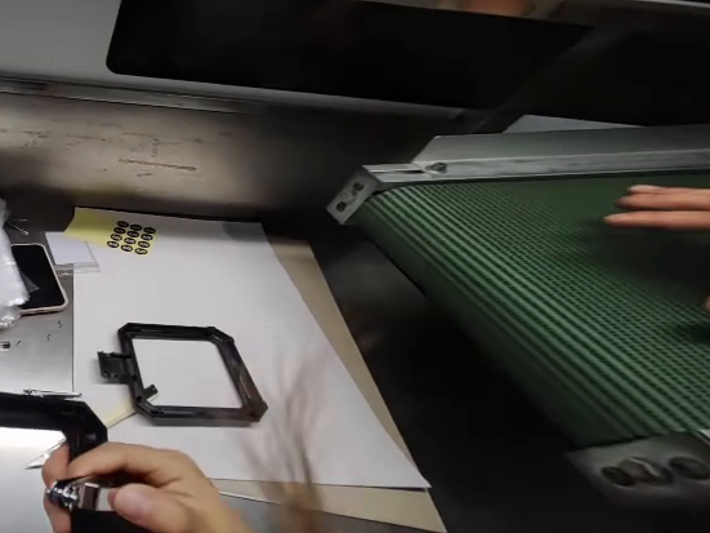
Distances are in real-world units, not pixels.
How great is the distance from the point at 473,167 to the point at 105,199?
42.1 cm

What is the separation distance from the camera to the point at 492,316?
18.35 inches

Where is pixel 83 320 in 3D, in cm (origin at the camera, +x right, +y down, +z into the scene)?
(-25.8, 8.8, 42.9)

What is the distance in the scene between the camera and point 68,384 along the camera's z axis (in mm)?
361

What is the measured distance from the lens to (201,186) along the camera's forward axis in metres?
0.650

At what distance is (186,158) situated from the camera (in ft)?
1.956

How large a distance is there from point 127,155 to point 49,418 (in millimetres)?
510

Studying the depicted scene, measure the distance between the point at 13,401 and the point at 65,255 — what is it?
1.377 ft

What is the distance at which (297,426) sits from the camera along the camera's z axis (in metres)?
0.479

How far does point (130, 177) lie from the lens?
572 mm

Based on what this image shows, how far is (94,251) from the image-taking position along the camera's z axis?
1.730ft

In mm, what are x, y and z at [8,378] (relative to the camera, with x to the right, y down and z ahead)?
(-287, 158, 325)

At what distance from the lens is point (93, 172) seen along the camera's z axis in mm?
535

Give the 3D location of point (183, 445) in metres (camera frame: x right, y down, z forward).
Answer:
(-0.122, 0.221, 0.384)

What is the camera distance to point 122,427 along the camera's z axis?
0.363 metres

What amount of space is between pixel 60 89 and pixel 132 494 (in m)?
0.524
